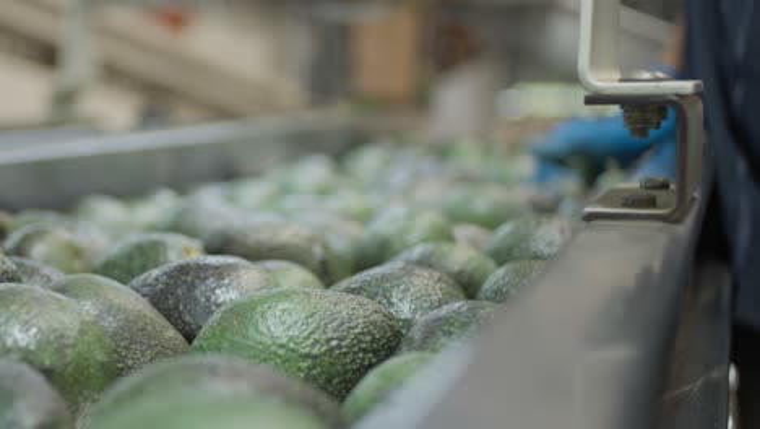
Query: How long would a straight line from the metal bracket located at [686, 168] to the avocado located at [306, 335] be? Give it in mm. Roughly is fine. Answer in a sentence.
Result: The distance separating the metal bracket located at [686, 168] and the avocado located at [306, 335] is roughly 233 mm.
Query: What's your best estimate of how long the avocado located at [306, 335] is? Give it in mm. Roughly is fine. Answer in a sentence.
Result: Physically, the avocado located at [306, 335] is about 93 mm in length.
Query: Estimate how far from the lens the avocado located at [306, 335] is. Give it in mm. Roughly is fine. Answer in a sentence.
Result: The estimated depth of the avocado located at [306, 335] from the camera is 722 mm.
